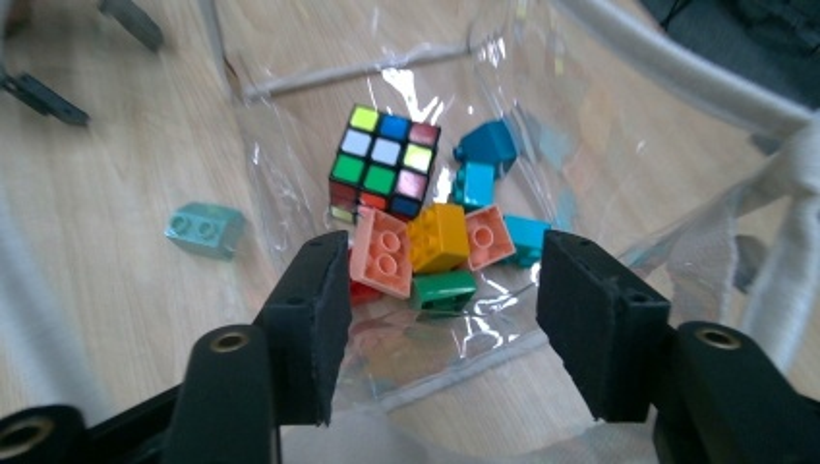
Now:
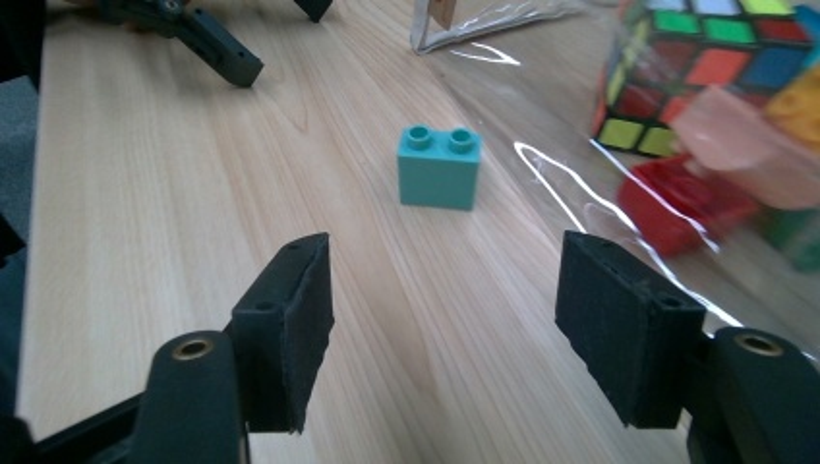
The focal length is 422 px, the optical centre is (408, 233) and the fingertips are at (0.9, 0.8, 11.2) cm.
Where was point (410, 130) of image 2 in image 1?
[173, 218]
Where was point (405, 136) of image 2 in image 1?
[172, 218]
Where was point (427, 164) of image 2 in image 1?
[185, 240]
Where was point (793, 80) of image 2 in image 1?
[419, 214]
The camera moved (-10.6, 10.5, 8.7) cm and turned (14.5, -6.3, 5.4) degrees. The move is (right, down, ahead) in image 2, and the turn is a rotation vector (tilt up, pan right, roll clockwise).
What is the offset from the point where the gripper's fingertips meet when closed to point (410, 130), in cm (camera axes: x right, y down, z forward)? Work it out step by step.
In image 1: (173, 218)
Lens distortion: small
Without the rotation = (173, 218) rotated by (-14.5, 6.3, -5.4) degrees = (229, 344)
Parallax in y = 344 − 130 = 214 px
Pixels from centre = 344 − 233 = 111 px
Depth = (focal length × move down − pixels from centre × move ahead) / parallax = (422 × 10.5 − 111 × 8.7) / 214 = (4431 − 965.7) / 214 = 3465.3 / 214 = 16.2 cm
Right of the camera = (x − centre x) × depth / focal length = (410 − 408) × 16.2 / 422 = 0.1 cm
Down from the camera = (y − centre y) × depth / focal length = (130 − 233) × 16.2 / 422 = -4.0 cm
From the fingertips = (right, down, depth) − fingertips = (0.1, -4.0, 16.2) − (0.9, 0.8, 11.2) = (-0.8, -4.8, 5.0) cm
Between the fingers? no
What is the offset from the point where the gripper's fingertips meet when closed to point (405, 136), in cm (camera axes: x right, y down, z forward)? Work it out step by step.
In image 1: (172, 218)
Lens distortion: small
Without the rotation = (172, 218) rotated by (-14.5, 6.3, -5.4) degrees = (229, 344)
Parallax in y = 344 − 136 = 208 px
Pixels from centre = 344 − 233 = 111 px
Depth = (focal length × move down − pixels from centre × move ahead) / parallax = (422 × 10.5 − 111 × 8.7) / 208 = (4431 − 965.7) / 208 = 3465.3 / 208 = 16.7 cm
Right of the camera = (x − centre x) × depth / focal length = (405 − 408) × 16.7 / 422 = -0.1 cm
Down from the camera = (y − centre y) × depth / focal length = (136 − 233) × 16.7 / 422 = -3.8 cm
From the fingertips = (right, down, depth) − fingertips = (-0.1, -3.8, 16.7) − (0.9, 0.8, 11.2) = (-1.0, -4.6, 5.5) cm
Between the fingers? no
